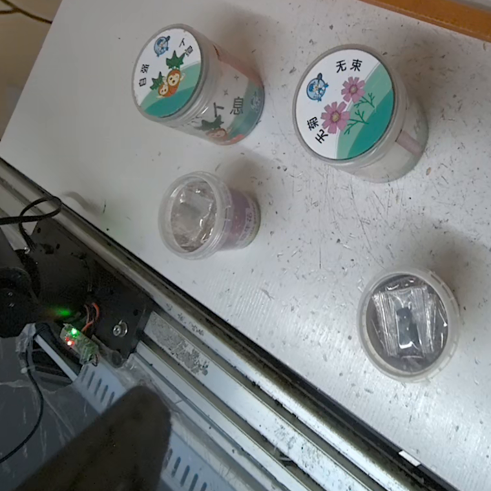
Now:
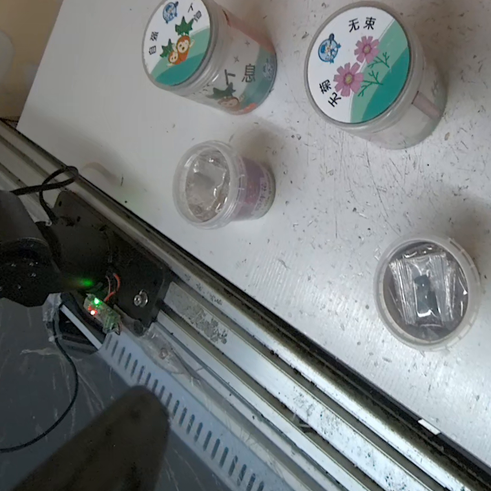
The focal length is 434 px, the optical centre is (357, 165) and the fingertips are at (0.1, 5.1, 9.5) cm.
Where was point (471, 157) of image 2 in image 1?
[451, 192]
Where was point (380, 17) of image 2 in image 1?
[365, 59]
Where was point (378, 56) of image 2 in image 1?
[364, 96]
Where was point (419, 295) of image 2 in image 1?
[401, 327]
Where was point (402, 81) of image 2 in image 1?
[386, 120]
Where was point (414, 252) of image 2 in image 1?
[396, 285]
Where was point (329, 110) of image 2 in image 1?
[316, 146]
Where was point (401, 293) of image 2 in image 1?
[383, 325]
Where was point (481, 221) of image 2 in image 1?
[461, 254]
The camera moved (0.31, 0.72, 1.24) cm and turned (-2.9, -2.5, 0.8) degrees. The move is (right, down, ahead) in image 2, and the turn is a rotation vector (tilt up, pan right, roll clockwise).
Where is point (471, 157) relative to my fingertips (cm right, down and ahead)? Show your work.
In image 1: (451, 192)
Lens distortion: small, but non-square pixels can throw off triangulation
Depth by eye: about 33.9 cm
Right of the camera = (x - centre x) * depth / focal length = (471 - 357) * 33.9 / 434 = 8.9 cm
Down from the camera = (y - centre y) * depth / focal length = (157 - 165) * 33.9 / 434 = -0.6 cm
From the fingertips = (right, down, depth) - fingertips = (8.9, -0.6, 33.9) - (0.1, 5.1, 9.5) = (8.8, -5.7, 24.4) cm
Would closing now pinch that exact spot? no
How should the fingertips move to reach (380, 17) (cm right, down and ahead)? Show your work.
In image 1: (365, 59)
Lens distortion: small, but non-square pixels can throw off triangulation
Depth by eye: about 28.9 cm
Right of the camera: about 1.5 cm
Down from the camera: about -9.2 cm
From the fingertips = (right, down, depth) - fingertips = (1.5, -9.2, 28.9) - (0.1, 5.1, 9.5) = (1.4, -14.3, 19.4) cm
Would closing now pinch that exact spot? no
